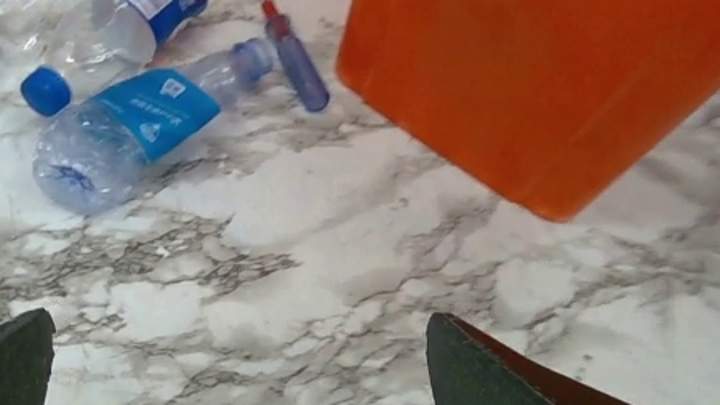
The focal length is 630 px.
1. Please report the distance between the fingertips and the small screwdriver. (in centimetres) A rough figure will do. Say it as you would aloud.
Forty-one centimetres
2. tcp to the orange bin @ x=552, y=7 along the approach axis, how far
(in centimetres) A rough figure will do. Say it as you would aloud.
Twenty-seven centimetres
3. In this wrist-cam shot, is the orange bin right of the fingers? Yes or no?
Yes
